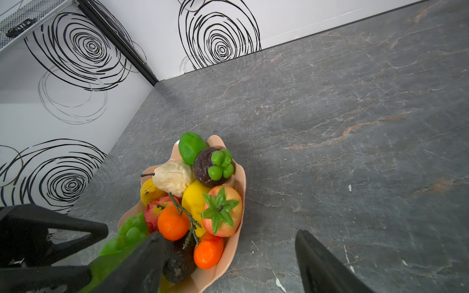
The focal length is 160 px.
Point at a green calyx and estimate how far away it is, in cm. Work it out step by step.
Pixel: (217, 212)
Opposite edges: (202, 217), (237, 201)
Size in the image = √((237 - 202)² + (217 - 201)²) = 38 px
Physical size ≈ 4.4 cm
Distance = focal length × physical size / size in the image = 160 × 4.4 / 38 = 18.5 cm
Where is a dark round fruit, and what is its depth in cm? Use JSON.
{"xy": [202, 163], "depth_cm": 24.5}
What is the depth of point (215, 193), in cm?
20.6
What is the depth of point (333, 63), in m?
0.351
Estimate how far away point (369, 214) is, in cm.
20.1
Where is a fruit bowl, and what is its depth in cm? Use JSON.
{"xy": [202, 278], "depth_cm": 20.8}
